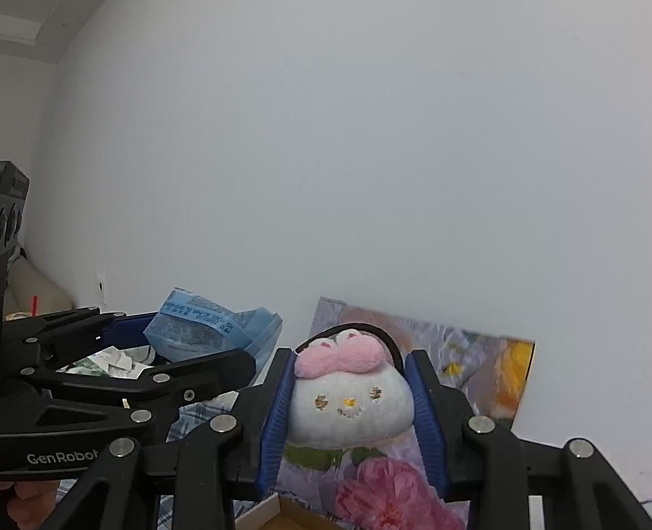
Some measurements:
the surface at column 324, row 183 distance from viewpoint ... 53.9 centimetres
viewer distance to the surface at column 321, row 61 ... 54.5 centimetres
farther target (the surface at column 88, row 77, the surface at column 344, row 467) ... The surface at column 88, row 77
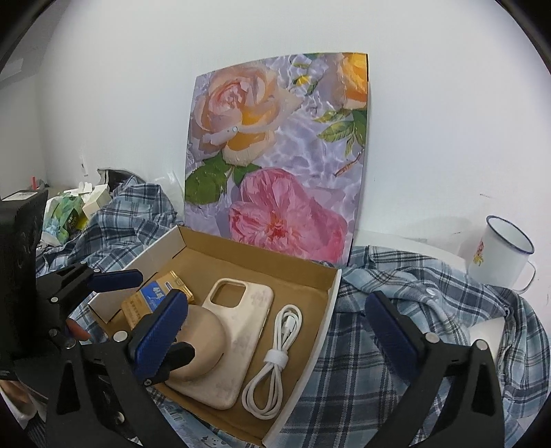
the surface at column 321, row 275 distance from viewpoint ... 22.7 centimetres
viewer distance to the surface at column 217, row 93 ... 29.2 centimetres
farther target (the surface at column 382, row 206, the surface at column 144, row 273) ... The surface at column 382, row 206
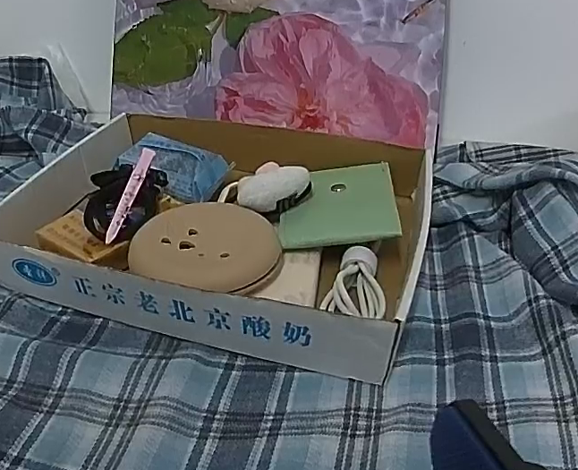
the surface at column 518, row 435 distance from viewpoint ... 21.5 centimetres
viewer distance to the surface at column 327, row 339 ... 23.8 centimetres
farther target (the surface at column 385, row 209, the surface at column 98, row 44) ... The surface at column 98, row 44
